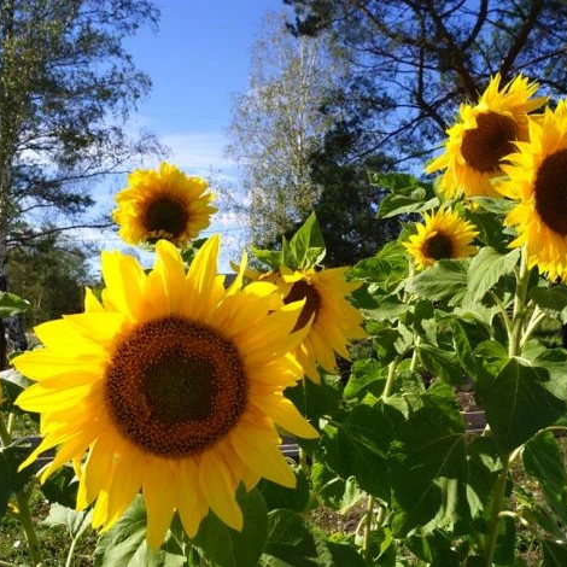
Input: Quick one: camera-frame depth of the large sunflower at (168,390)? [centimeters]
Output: 82 centimeters.
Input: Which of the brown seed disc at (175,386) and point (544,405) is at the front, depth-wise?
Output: The brown seed disc at (175,386).
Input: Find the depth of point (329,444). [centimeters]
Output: 111 centimeters.
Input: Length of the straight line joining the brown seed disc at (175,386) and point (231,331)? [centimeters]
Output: 7 centimeters.
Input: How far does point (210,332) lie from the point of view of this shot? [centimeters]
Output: 84 centimeters.
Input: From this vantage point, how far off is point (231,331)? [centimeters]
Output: 84 centimeters.
